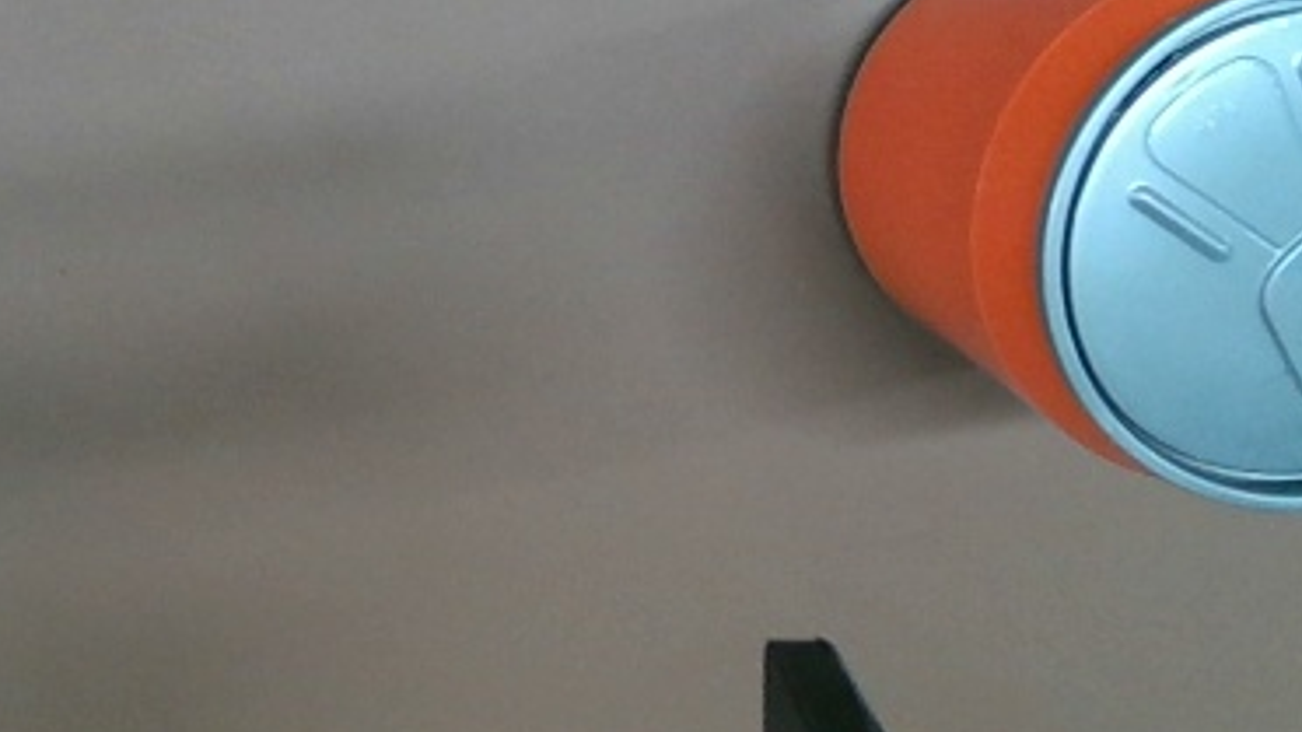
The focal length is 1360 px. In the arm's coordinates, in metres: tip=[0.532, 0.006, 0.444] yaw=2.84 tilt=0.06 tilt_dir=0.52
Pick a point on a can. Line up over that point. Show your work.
Can: at (1230, 201)
Where the gripper would land: (460, 147)
Error right in the picture: about 0.237 m
Error up in the picture: about 0.008 m (measured in the arm's xy plane; from this camera angle, the point appears below the landing spot)
Picture right, in the arm's axes = (cos(yaw), sin(yaw)) = (cos(2.84), sin(2.84)) = (-0.955, 0.297)
Picture up, in the arm's axes = (-sin(yaw), cos(yaw)) = (-0.297, -0.955)
Move = error right * picture right + error up * picture up = 0.237 * (-0.955, 0.297) + 0.008 * (-0.297, -0.955) = (-0.229, 0.063) m
Target = tip + move = (0.532, 0.006) + (-0.229, 0.063) = (0.303, 0.069) m
Distance to move = sqrt((-0.229)^2 + 0.063^2) = 0.238 m
Lined up to begin with (within 0.02 m)? 0.238 >= 0.02, so no
